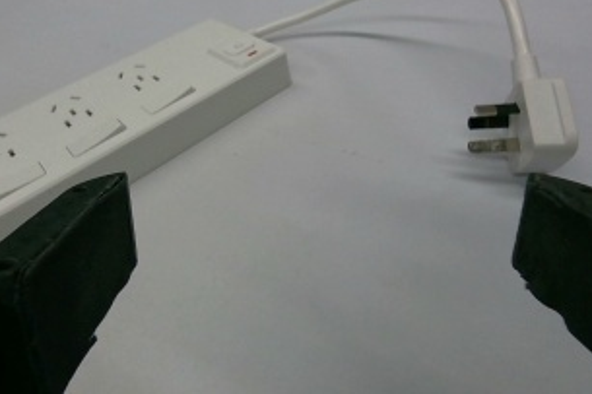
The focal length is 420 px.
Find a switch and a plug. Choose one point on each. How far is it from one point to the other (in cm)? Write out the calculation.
Switch: pixel (6, 185), depth: about 19.8 cm
Plug: pixel (534, 117), depth: about 17.1 cm
Offset in the image plane: about 23.5 cm
Depth offset = 19.8 - 17.1 = 2.7 cm
Distance = sqrt(offset in the image plane^2 + depth offset^2) = sqrt(23.5^2 + 2.7^2) = 23.7 cm
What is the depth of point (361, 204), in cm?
19.2
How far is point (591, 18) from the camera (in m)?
0.28
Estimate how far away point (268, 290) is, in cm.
16.7
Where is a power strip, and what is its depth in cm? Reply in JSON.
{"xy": [117, 123], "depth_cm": 22.1}
